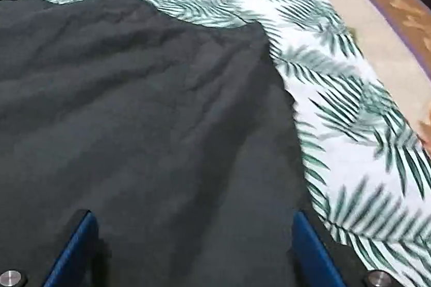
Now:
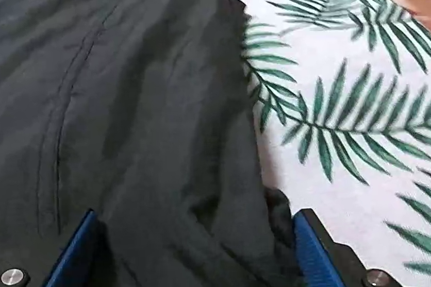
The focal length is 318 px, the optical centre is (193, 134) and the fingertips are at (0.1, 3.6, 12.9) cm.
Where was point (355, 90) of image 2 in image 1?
[369, 203]
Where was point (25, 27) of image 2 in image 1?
[93, 53]
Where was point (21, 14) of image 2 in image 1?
[92, 39]
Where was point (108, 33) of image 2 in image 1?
[183, 95]
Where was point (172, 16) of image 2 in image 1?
[246, 105]
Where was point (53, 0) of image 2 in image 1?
[125, 36]
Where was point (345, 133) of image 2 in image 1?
[355, 236]
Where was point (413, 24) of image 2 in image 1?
[422, 153]
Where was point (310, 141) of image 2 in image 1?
[329, 236]
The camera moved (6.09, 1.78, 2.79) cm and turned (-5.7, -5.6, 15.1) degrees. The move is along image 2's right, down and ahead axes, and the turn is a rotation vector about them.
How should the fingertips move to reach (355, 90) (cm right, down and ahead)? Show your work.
In image 1: (369, 203)
Lens distortion: too large to triangulate
Depth by eye ≈ 16.0 cm
Right of the camera ≈ 9.1 cm
Down from the camera ≈ -2.5 cm
Offset = (right, down, depth) - fingertips = (9.1, -2.5, 16.0) - (0.1, 3.6, 12.9) = (9.0, -6.1, 3.1) cm
If I closed now, would that point be between the fingertips? no
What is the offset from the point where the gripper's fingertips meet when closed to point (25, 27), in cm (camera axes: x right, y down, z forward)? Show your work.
In image 1: (93, 53)
Lens distortion: too large to triangulate
Depth by eye ≈ 21.6 cm
Right of the camera ≈ -13.4 cm
Down from the camera ≈ -8.5 cm
Offset = (right, down, depth) - fingertips = (-13.4, -8.5, 21.6) - (0.1, 3.6, 12.9) = (-13.5, -12.1, 8.7) cm
If I closed now, would that point be between the fingertips? no
